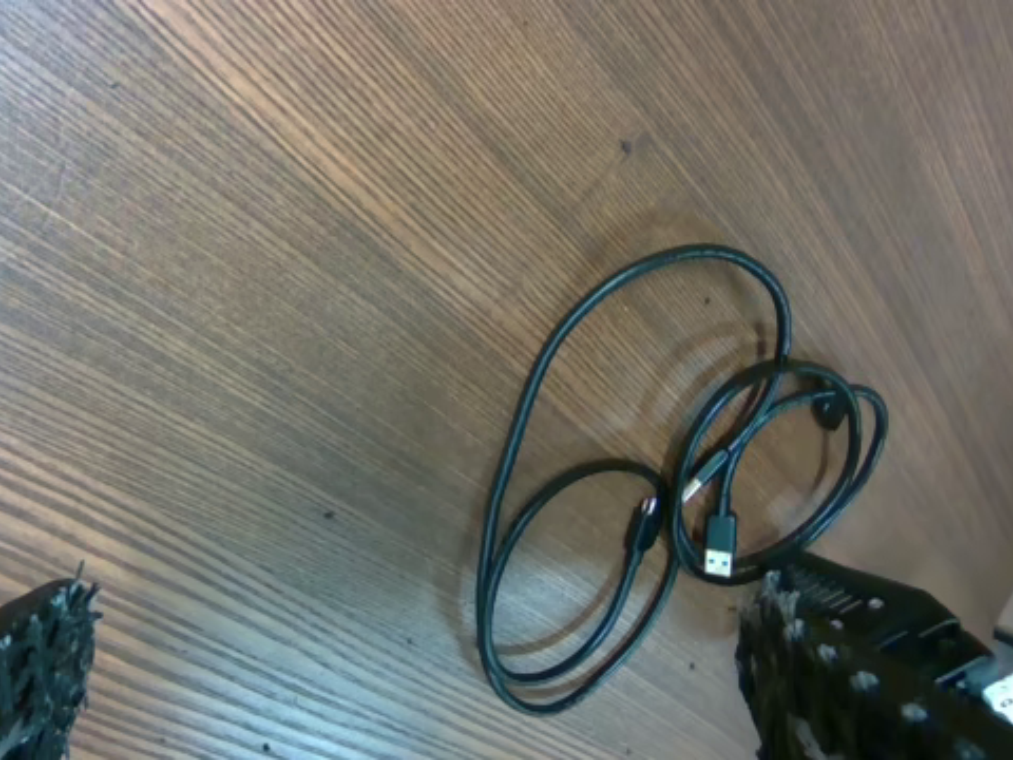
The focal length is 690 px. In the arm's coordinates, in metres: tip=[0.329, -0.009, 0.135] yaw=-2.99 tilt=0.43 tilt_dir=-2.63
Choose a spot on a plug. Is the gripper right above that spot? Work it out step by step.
Plug: at (722, 526)
Spot straight below the gripper: (243, 353)
Offset right in the image ≈ 0.227 m
Offset up in the image ≈ -0.110 m
Image right, in the arm's axes = (cos(yaw), sin(yaw)) = (cos(-2.99), sin(-2.99)) = (-0.989, -0.151)
Image up, in the arm's axes = (-sin(yaw), cos(yaw)) = (0.151, -0.989)
Move = offset right * image right + offset up * image up = 0.227 * (-0.989, -0.151) + (-0.110) * (0.151, -0.989) = (-0.241, 0.075) m
Goal = tip + move = (0.329, -0.009) + (-0.241, 0.075) = (0.088, 0.066) m
Distance to move = sqrt((-0.241)^2 + 0.075^2) = 0.252 m
Lined up (within 0.02 m)? 0.252 >= 0.02, so no
